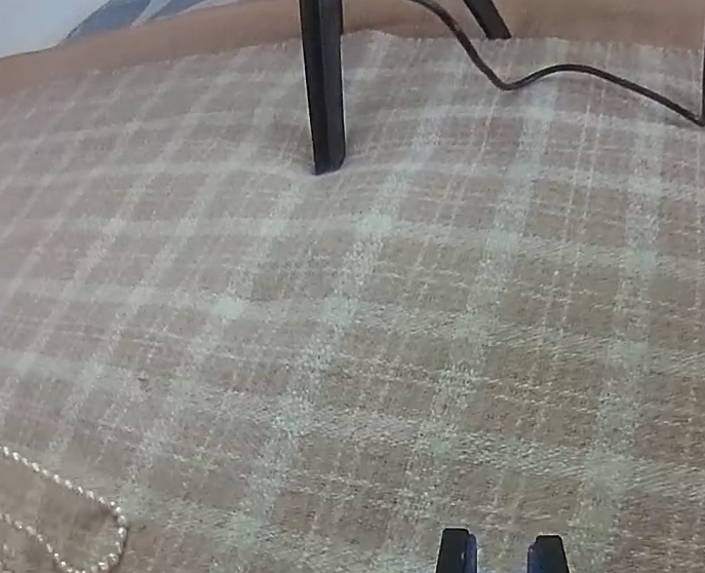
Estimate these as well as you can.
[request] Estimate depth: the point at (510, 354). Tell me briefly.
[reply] Somewhere near 19 centimetres.
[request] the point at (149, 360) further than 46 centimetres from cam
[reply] no
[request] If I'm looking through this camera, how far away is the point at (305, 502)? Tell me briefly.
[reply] It's about 18 centimetres away.
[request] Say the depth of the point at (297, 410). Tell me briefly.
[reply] Approximately 20 centimetres.
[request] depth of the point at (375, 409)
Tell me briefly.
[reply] 19 centimetres or so.
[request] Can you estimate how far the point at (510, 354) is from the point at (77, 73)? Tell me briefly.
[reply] 45 centimetres or so.
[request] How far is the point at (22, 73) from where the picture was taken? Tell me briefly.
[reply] Maybe 53 centimetres.
